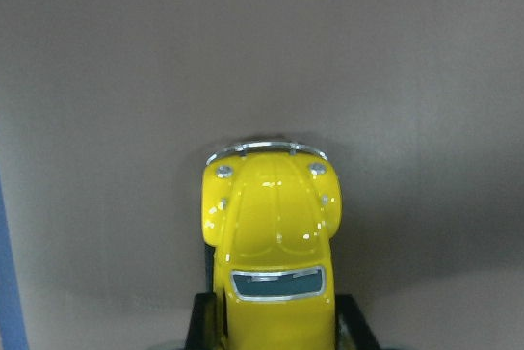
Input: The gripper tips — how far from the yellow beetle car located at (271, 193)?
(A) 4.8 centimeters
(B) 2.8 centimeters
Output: A
